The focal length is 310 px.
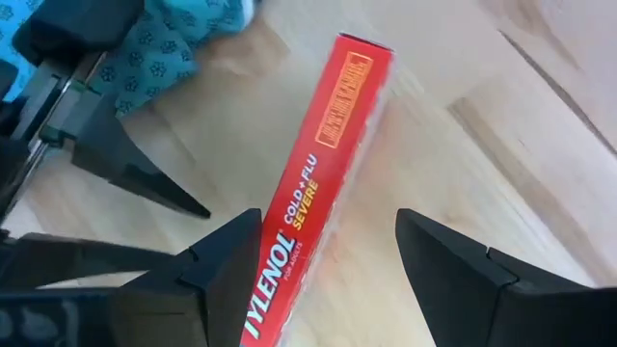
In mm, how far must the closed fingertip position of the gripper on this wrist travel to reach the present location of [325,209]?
9

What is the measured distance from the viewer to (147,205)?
199 mm

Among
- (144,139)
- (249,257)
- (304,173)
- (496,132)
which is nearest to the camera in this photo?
(249,257)

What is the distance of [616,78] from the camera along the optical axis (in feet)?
0.479

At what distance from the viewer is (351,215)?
17.3cm

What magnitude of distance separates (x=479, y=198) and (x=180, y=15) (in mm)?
180

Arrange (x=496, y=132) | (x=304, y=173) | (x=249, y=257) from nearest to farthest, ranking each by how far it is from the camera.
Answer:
(x=249, y=257) < (x=304, y=173) < (x=496, y=132)

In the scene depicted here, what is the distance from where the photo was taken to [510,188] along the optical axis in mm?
157

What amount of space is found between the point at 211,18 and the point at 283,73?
4.7 cm

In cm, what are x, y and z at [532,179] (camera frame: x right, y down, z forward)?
(11.2, 0.3, 15.4)

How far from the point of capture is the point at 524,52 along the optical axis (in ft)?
0.504

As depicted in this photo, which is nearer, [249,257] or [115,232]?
[249,257]

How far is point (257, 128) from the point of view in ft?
0.600

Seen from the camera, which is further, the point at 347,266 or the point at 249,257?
the point at 347,266

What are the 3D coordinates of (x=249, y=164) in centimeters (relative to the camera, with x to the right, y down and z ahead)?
(-3.4, -0.6, 18.4)

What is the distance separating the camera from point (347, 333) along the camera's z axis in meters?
0.175

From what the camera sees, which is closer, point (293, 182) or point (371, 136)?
point (293, 182)

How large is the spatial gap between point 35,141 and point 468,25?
0.677 feet

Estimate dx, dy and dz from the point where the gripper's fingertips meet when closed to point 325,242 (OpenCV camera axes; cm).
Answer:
(0.0, 2.0, 6.7)

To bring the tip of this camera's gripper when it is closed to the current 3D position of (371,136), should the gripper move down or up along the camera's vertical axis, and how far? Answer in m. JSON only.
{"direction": "up", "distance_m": 0.039}

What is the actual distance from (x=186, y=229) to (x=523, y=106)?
0.653 ft

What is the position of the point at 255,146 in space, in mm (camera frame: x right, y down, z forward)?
(-30, -16, 183)

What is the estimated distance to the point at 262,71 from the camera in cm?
18.1

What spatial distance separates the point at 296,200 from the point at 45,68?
4.73 inches

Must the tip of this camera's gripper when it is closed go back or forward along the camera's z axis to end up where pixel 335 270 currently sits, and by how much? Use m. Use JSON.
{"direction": "forward", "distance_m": 0.067}

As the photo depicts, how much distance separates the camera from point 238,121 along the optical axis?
0.608 ft

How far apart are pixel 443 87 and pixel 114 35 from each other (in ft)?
0.514
